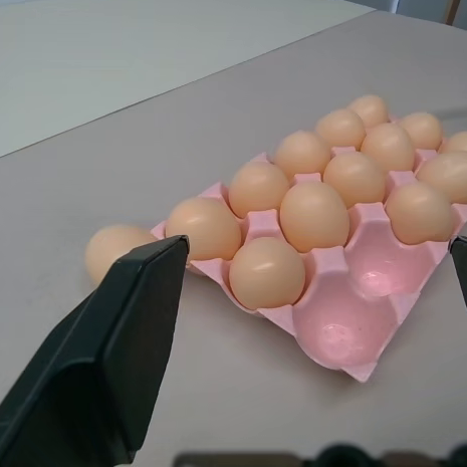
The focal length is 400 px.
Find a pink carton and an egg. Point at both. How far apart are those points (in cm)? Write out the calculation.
Pink carton: pixel (364, 286), depth ~ 22.5 cm
Egg: pixel (267, 268), depth ~ 18.4 cm
Offset in the image plane ~ 5.5 cm
Depth offset = 22.5 - 18.4 = 4.1 cm
Total distance = sqrt(offset in the image plane**2 + depth offset**2) = sqrt(5.5**2 + 4.1**2) = 6.9 cm
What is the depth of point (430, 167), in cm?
25.8
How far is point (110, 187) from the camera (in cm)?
28.1
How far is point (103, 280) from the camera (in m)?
0.07
